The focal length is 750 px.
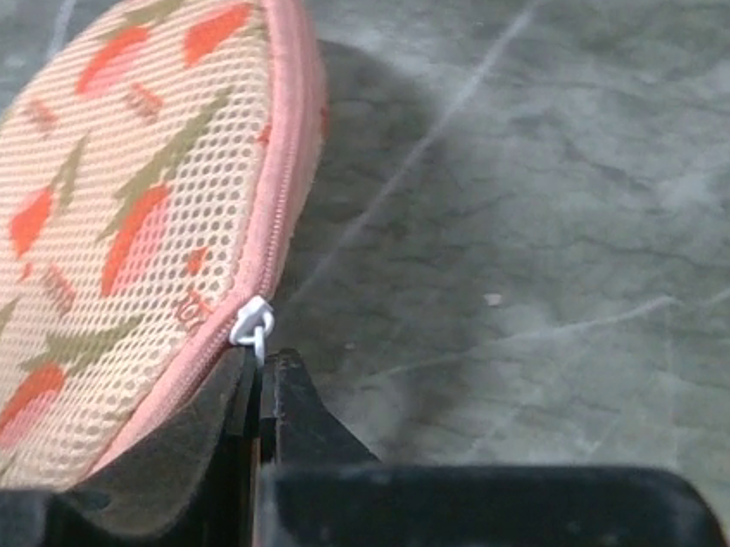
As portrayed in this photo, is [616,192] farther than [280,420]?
Yes

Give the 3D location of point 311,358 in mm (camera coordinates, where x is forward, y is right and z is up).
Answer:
(245, -18, -28)

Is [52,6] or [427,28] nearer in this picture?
[427,28]

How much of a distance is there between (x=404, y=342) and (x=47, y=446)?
10.9cm

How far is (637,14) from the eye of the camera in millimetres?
216

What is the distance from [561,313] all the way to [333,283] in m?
0.07

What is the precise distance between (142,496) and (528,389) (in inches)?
6.30

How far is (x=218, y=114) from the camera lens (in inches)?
6.58

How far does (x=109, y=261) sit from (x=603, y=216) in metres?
0.13

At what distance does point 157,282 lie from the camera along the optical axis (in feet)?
0.53

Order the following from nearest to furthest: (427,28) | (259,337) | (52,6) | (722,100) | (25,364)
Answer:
(259,337), (25,364), (722,100), (427,28), (52,6)

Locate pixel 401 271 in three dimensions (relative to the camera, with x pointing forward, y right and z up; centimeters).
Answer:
(23.6, 1.1, 0.1)

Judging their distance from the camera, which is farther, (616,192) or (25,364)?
(616,192)

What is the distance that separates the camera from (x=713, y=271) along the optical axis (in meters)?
0.20

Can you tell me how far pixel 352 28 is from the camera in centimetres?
25.2

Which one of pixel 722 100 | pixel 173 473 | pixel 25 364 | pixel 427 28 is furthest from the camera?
pixel 427 28

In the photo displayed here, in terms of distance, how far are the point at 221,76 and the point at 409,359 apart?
105 millimetres

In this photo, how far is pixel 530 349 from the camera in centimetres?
21.9

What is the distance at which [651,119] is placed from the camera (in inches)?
8.35

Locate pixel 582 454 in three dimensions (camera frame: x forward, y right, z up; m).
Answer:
(0.210, 0.059, -0.049)

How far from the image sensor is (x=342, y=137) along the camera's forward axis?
0.25 m

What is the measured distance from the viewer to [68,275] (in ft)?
0.61

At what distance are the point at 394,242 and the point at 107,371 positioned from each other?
106 millimetres
